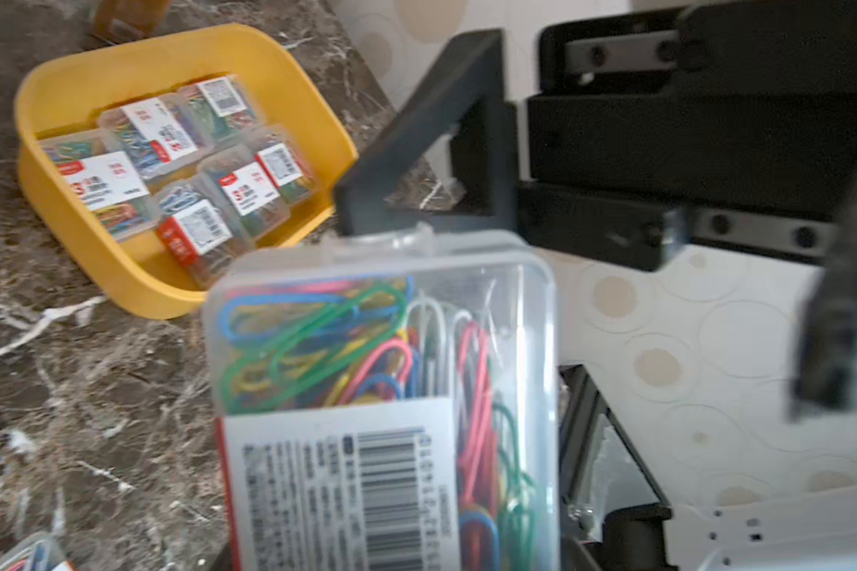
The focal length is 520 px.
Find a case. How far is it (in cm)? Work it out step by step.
Pixel: (384, 341)
Endpoints: (228, 495), (555, 455)
Size in pixels = sqrt((555 - 228)**2 + (495 - 455)**2) = 329 px
True size ~ 4.5 cm
Depth = focal length * true size / size in pixels = 520 * 4.5 / 329 = 7.1 cm
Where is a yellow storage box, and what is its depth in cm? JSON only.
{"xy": [87, 82], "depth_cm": 33.6}
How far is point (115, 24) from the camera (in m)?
0.40
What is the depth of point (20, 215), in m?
0.32
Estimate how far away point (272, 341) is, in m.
0.07
